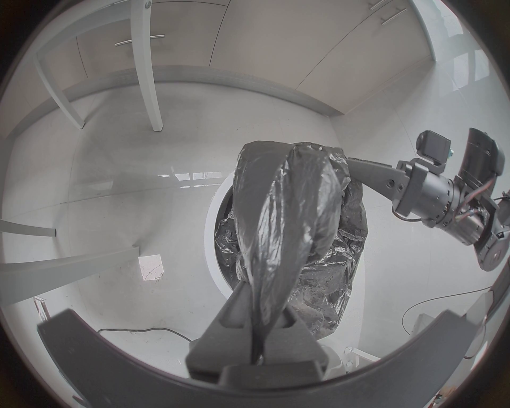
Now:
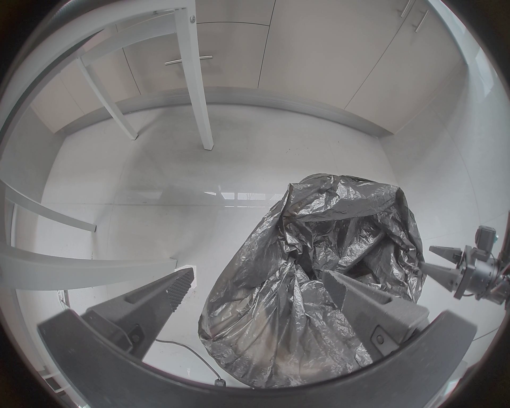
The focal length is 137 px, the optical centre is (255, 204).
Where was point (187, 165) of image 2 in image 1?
[137, 150]
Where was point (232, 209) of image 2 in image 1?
[188, 189]
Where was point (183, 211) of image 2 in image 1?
[138, 197]
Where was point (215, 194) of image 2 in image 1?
[168, 176]
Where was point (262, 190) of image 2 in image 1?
[214, 168]
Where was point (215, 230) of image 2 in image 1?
[172, 212]
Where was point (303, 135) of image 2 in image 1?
[254, 113]
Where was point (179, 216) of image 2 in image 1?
[134, 203]
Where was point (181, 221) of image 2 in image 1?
[137, 208]
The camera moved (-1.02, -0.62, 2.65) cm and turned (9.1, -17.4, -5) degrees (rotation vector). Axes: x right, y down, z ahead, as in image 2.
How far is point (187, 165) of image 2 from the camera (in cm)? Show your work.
In image 1: (137, 150)
Lens distortion: too large to triangulate
Estimated depth ≈ 39.8 cm
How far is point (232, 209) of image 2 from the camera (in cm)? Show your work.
In image 1: (188, 189)
Lens distortion: small
Without the rotation = (188, 189) rotated by (-9.1, 17.4, 5) degrees = (235, 208)
Shift in x = 235 − 232 = 3 px, too small to triangulate
Estimated depth ≈ 37.6 cm
